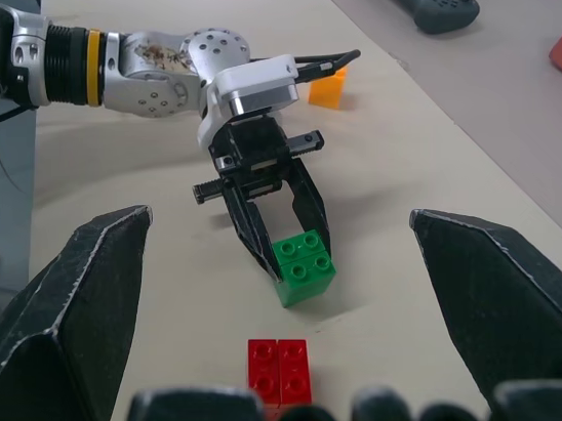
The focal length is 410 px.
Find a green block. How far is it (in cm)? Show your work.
Pixel: (309, 275)
Edges: (276, 289), (334, 267)
Size in the image = sqrt((334 - 276)^2 + (289 - 267)^2) = 62 px
Real size ≈ 4.0 cm
Distance = focal length * real size / size in the image = 410 * 4.0 / 62 = 26.5 cm
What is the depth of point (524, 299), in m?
0.066
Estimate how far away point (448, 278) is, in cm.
8.7
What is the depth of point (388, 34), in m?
0.516
